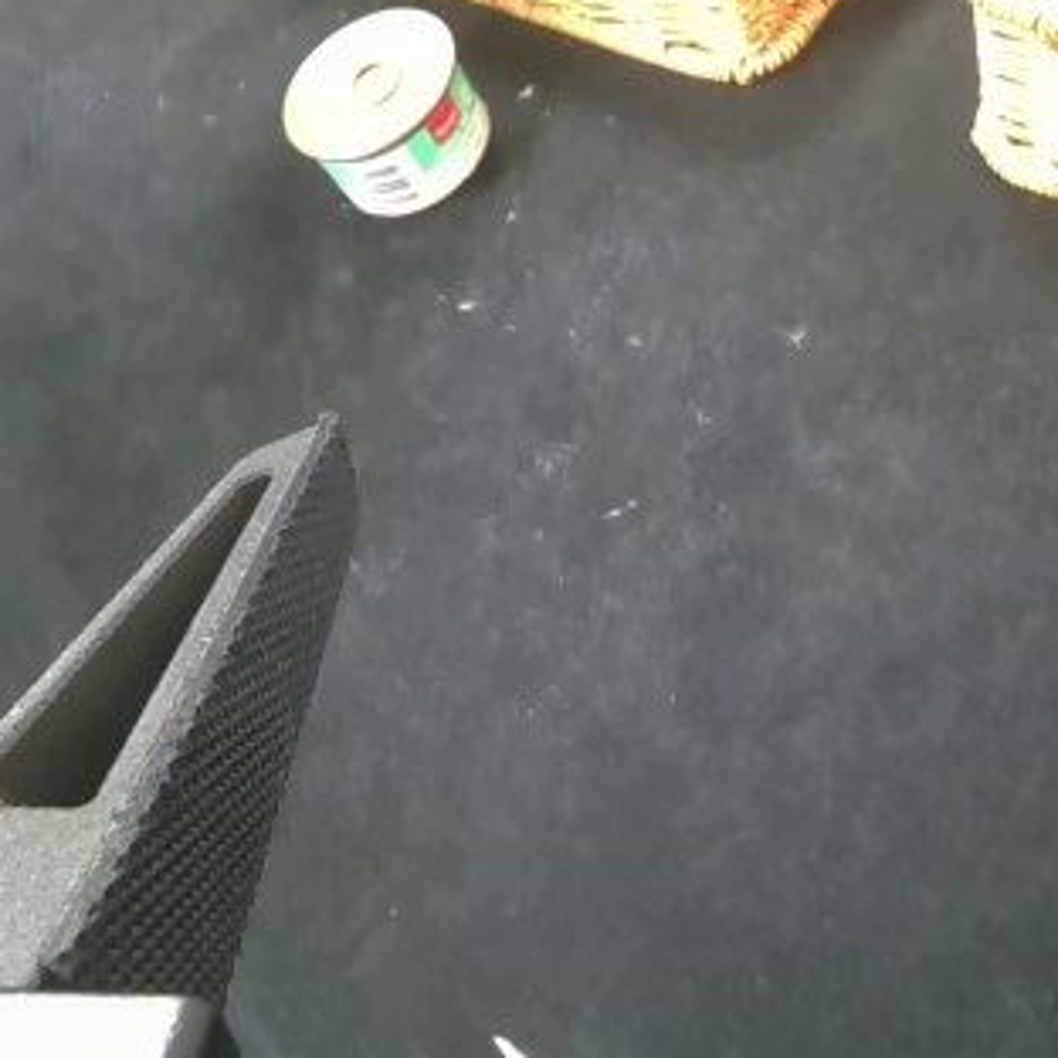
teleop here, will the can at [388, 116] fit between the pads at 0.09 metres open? Yes
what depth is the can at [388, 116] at Looks like 37.4 centimetres.
